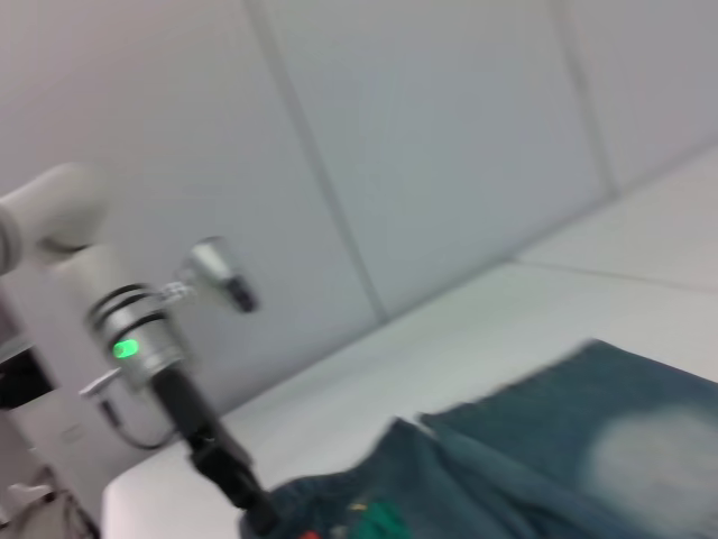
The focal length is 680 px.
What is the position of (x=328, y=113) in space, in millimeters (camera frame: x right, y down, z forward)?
(-46, -191, 823)

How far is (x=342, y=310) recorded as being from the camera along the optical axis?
0.882m

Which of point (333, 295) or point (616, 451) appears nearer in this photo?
point (616, 451)

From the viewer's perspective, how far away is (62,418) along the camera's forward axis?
141.9 centimetres

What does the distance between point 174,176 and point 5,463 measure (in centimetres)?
226.5

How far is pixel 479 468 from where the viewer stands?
45.0 centimetres

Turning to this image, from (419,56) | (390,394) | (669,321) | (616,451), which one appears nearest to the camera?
(616,451)

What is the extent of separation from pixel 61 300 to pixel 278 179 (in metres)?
0.283

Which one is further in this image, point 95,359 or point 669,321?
point 95,359

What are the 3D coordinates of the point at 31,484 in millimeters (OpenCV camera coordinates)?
(-1293, 823, 2651)

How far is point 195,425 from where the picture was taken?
465 mm

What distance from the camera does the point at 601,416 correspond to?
491mm

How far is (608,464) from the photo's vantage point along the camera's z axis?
17.19 inches

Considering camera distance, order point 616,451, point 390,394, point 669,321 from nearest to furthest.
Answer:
point 616,451 < point 669,321 < point 390,394

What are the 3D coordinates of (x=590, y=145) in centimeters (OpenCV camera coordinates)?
(30.9, -17.4, 94.5)

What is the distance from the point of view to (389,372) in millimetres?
751

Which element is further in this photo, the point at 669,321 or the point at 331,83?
the point at 331,83

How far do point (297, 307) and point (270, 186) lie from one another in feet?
0.510

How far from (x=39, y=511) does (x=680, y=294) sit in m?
2.536

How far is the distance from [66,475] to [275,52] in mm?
1084

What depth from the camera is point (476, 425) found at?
55.0cm

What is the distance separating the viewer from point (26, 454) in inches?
105.54

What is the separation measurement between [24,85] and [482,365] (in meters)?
0.556
